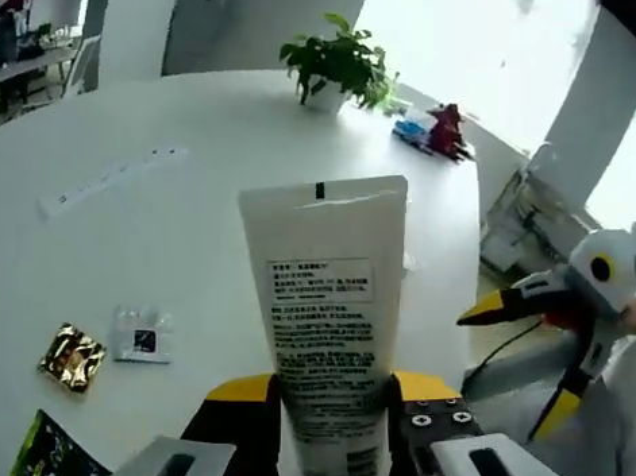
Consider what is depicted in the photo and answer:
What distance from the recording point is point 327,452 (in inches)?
3.90

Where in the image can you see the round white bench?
[4,232]

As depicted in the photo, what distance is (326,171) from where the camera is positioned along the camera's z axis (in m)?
0.58

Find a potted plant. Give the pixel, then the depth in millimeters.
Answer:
[342, 62], 790 millimeters

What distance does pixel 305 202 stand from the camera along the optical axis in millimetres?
90

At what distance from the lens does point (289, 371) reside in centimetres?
9.7

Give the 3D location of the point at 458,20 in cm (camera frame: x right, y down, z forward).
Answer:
(111.1, -175.2, 159.0)

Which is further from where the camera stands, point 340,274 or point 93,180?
point 93,180

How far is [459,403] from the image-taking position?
73 mm

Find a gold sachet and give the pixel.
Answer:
(72, 355)

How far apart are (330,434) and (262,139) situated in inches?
24.24

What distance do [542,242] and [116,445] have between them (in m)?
2.61

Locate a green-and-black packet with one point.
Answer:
(51, 472)

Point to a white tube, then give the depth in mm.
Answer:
[326,313], 92 mm

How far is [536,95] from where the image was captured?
5.141 feet

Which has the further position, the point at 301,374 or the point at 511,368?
the point at 511,368

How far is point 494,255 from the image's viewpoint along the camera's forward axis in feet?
6.64

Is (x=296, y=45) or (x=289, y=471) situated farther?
(x=296, y=45)

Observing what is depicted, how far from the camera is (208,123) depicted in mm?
612

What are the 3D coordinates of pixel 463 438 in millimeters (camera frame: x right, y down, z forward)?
(39, 54, 56)

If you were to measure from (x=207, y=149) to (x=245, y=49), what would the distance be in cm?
263.8

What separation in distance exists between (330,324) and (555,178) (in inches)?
99.94

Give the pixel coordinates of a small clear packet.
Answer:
[141, 335]
